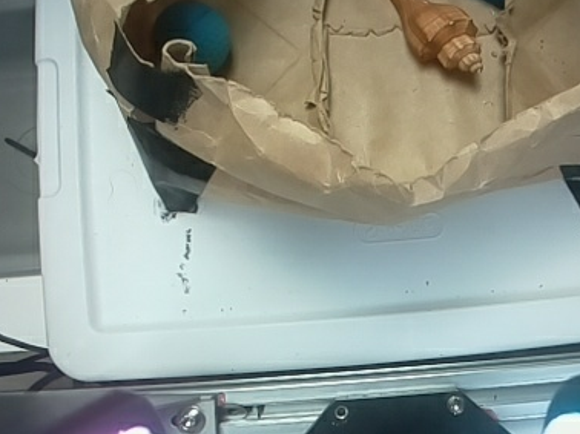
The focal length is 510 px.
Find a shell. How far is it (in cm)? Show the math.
Pixel: (431, 23)
Endpoints: (412, 53), (438, 4)
Size in pixels = √((438 - 412)² + (53 - 4)²) = 55 px
Real size ≈ 2.9 cm
Distance from the camera = focal length · real size / size in pixels = 510 · 2.9 / 55 = 26.9 cm
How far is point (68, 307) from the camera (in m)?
0.290
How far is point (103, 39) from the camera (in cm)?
17.2
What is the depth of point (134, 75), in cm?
16.4
